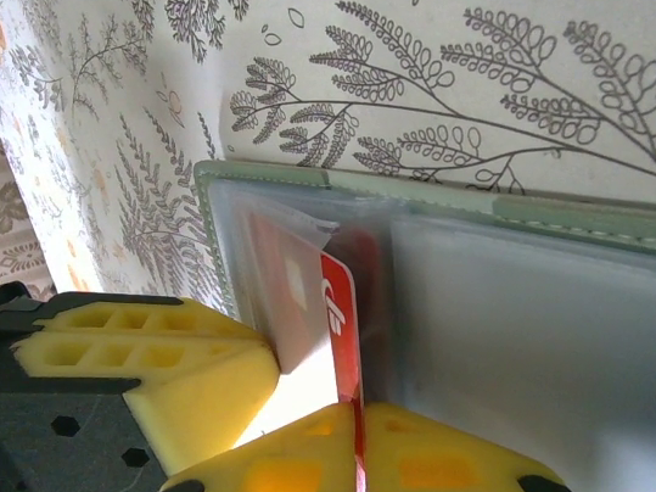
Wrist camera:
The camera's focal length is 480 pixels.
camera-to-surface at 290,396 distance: 153 mm
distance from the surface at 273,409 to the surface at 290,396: 21 mm
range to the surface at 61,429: 113 mm
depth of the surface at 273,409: 170 mm
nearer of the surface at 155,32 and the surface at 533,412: the surface at 533,412
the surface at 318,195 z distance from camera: 114 mm
